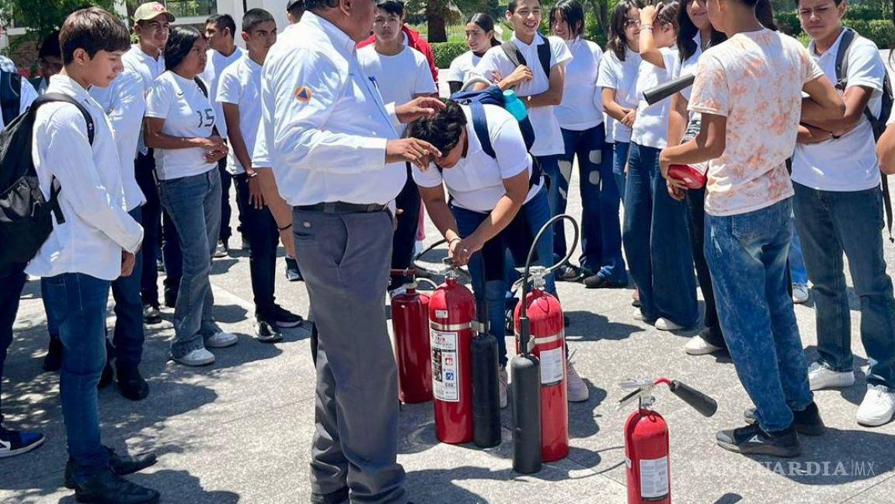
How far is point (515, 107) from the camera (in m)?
5.223
